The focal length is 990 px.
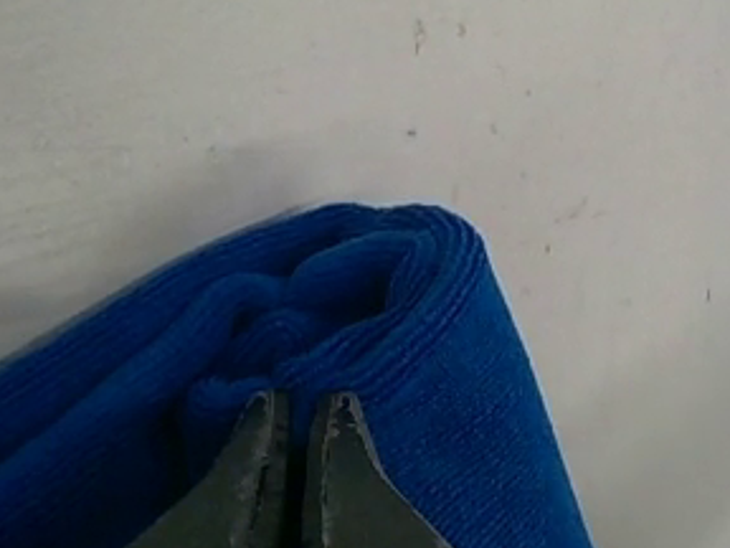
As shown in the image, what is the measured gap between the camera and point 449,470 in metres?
0.155

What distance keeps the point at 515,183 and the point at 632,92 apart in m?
0.063

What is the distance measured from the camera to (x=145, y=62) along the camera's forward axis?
15.7cm

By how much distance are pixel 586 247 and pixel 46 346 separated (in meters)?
0.166

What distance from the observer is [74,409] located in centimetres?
14.6

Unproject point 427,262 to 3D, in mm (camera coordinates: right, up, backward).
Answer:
(11, 2, -168)

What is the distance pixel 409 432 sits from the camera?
15.1cm

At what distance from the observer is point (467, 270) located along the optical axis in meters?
0.166

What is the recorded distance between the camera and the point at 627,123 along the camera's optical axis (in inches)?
11.03

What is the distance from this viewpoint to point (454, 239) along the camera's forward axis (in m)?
0.172

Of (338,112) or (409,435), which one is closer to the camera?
(409,435)

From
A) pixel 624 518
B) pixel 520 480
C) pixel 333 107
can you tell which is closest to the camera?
pixel 520 480

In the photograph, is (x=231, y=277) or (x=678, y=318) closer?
(x=231, y=277)

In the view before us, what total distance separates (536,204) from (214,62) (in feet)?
0.359

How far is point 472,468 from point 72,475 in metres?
0.061

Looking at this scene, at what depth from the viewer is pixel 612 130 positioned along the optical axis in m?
0.274

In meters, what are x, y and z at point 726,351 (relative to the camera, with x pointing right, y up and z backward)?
(0.133, -0.028, -0.364)

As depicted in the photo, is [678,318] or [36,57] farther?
[678,318]

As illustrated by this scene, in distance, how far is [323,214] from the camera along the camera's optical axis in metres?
0.186

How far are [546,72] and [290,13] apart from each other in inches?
3.50

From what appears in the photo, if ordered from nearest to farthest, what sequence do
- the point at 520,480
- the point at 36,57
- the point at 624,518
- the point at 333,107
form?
the point at 36,57, the point at 520,480, the point at 333,107, the point at 624,518

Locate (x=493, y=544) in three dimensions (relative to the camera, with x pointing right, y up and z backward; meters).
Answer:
(0.020, -0.043, -0.158)

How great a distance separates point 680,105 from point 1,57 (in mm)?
224
